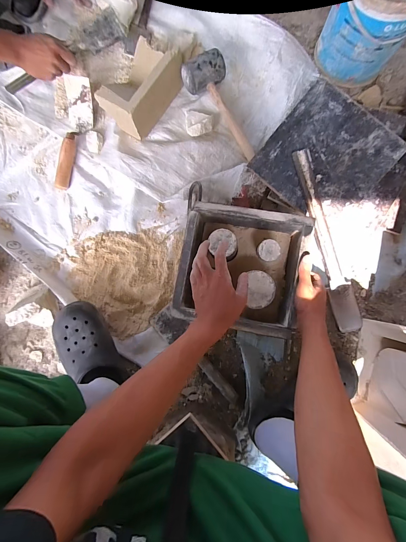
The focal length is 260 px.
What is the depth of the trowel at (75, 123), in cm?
64.9
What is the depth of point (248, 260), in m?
0.506
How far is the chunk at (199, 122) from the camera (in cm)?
65.2
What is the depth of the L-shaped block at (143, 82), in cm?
62.2
